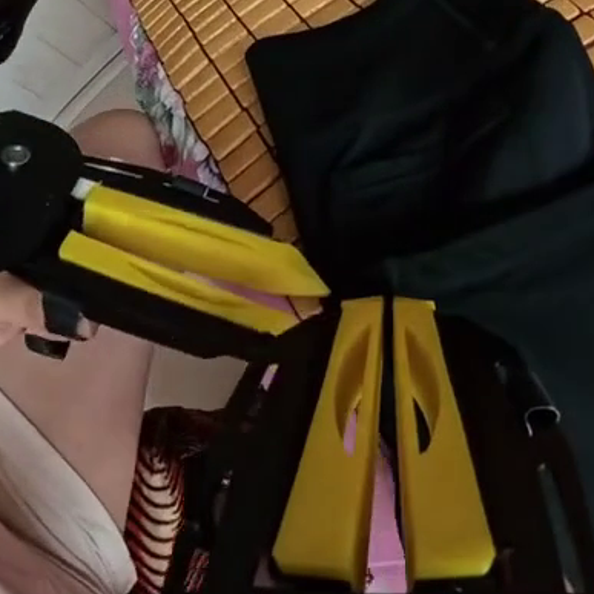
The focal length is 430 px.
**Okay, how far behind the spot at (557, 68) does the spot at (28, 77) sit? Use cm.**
107.9 centimetres.

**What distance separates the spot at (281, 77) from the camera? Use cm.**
29.9 centimetres.

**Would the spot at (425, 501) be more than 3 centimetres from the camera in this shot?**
Yep.

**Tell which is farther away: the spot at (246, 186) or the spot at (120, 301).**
The spot at (246, 186).

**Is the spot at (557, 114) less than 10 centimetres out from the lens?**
Nope.

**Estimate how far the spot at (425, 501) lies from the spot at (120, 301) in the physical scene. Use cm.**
11.7 centimetres.

